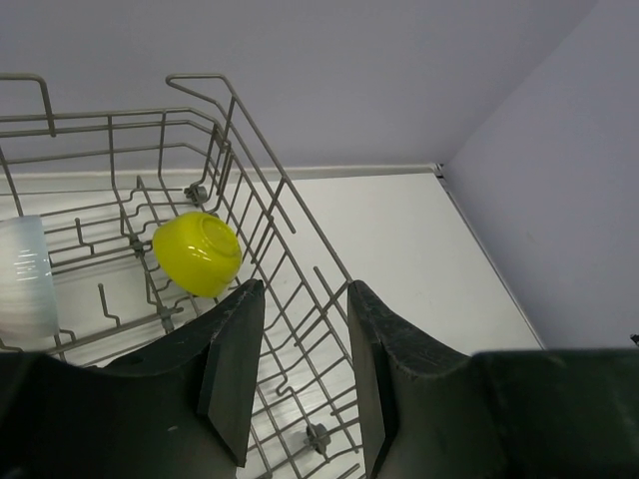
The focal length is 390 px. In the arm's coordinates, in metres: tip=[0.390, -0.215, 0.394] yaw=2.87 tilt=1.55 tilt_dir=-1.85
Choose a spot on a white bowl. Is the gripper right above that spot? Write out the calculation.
White bowl: pixel (27, 293)
Going straight down, the gripper lands at: (188, 452)
Offset right in the picture ~ -0.165 m
Offset up in the picture ~ 0.090 m
Picture right, in the arm's axes = (cos(yaw), sin(yaw)) = (cos(2.87), sin(2.87)) = (-0.963, 0.268)
Picture up, in the arm's axes = (-sin(yaw), cos(yaw)) = (-0.268, -0.963)
Move = offset right * picture right + offset up * picture up = -0.165 * (-0.963, 0.268) + 0.090 * (-0.268, -0.963) = (0.135, -0.131) m
New position = tip + move = (0.390, -0.215) + (0.135, -0.131) = (0.525, -0.346) m
Distance to move = sqrt(0.135**2 + (-0.131)**2) = 0.188 m
Lined up (within 0.02 m)? 0.188 >= 0.02, so no
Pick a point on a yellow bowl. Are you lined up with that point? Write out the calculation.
Yellow bowl: pixel (196, 246)
Going straight down, the gripper lands at: (188, 452)
Offset right in the picture ~ -0.042 m, after correcting for the viewing angle (in raw pixels, the point is right of the landing spot)
Offset up in the picture ~ 0.187 m
Picture right, in the arm's axes = (cos(yaw), sin(yaw)) = (cos(2.87), sin(2.87)) = (-0.963, 0.268)
Picture up, in the arm's axes = (-sin(yaw), cos(yaw)) = (-0.268, -0.963)
Move = offset right * picture right + offset up * picture up = -0.042 * (-0.963, 0.268) + 0.187 * (-0.268, -0.963) = (-0.010, -0.191) m
New position = tip + move = (0.390, -0.215) + (-0.010, -0.191) = (0.380, -0.406) m
Distance to move = sqrt((-0.010)**2 + (-0.191)**2) = 0.191 m
Lined up (within 0.02 m)? 0.191 >= 0.02, so no
